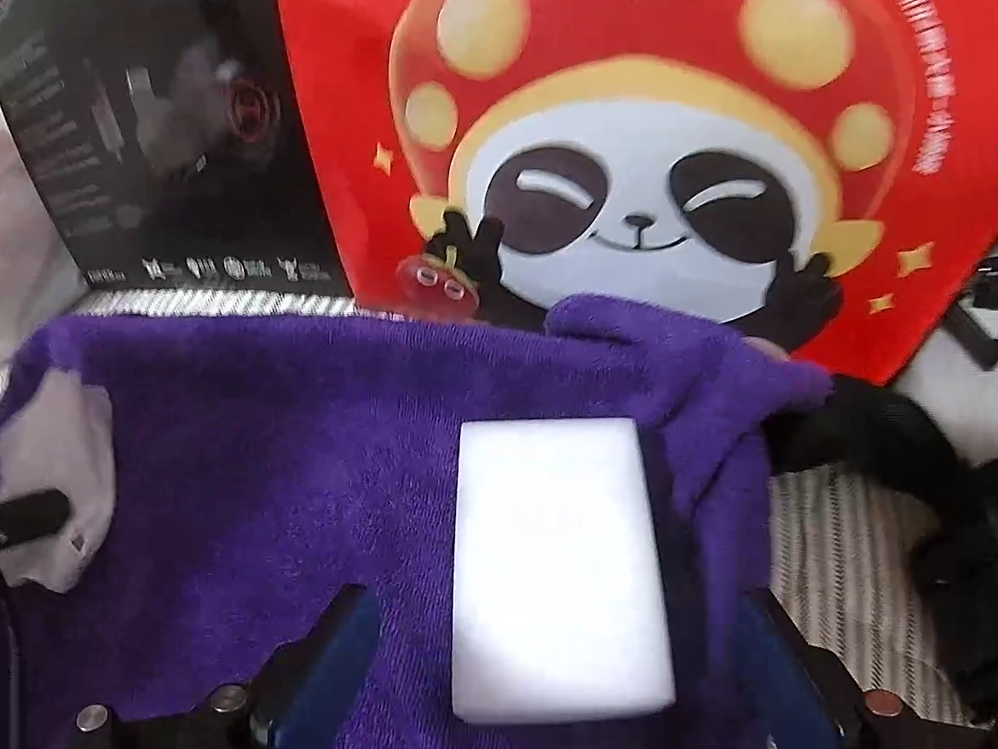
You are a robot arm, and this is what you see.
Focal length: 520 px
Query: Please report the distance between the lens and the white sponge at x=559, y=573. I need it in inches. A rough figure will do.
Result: 5 inches
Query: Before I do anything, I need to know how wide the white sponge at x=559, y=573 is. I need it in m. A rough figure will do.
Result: 0.05 metres
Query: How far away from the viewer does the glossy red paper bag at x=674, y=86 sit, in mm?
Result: 106 millimetres
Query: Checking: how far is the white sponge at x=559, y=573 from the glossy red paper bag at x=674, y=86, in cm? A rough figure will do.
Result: 13 centimetres
